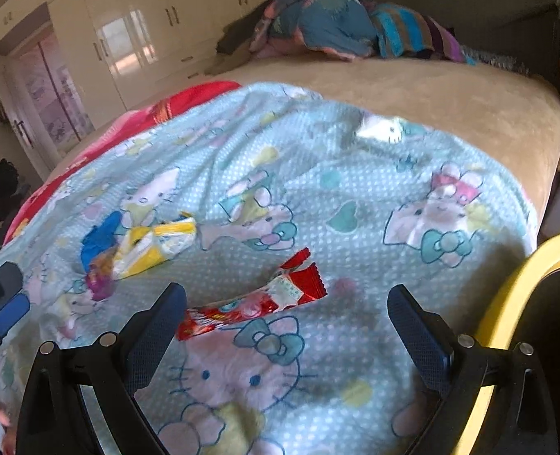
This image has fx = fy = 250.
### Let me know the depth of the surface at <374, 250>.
About 175 mm.

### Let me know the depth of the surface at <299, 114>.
About 336 mm.

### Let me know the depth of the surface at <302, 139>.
About 296 mm.

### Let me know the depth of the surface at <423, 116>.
About 348 mm.

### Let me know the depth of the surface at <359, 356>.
About 122 mm.

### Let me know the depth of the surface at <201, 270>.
About 195 mm.

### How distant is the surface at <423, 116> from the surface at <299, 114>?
About 220 mm.

